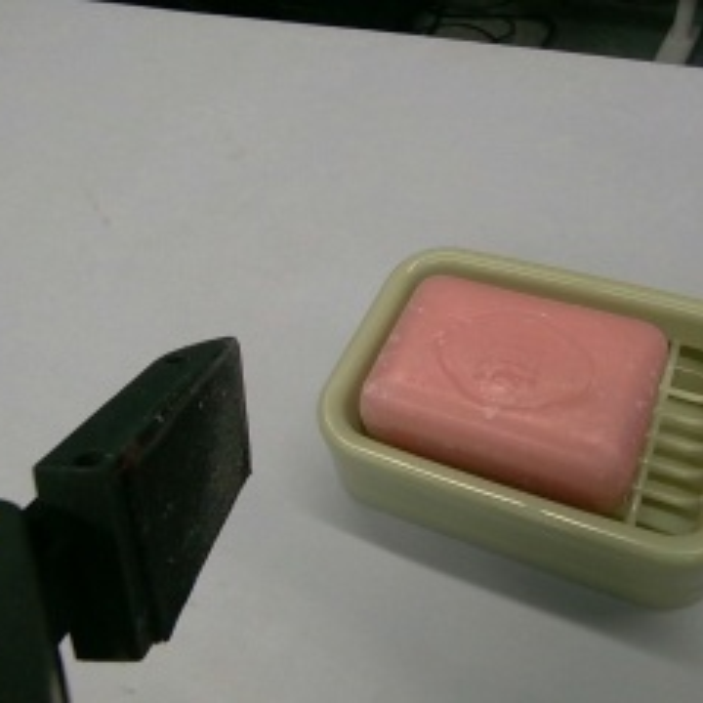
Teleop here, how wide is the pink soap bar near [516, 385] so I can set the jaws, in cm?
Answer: ~7.4 cm
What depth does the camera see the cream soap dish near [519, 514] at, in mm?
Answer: ~165 mm
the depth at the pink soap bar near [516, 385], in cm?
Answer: ~17.0 cm
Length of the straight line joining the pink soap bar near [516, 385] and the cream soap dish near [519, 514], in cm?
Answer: ~3.3 cm
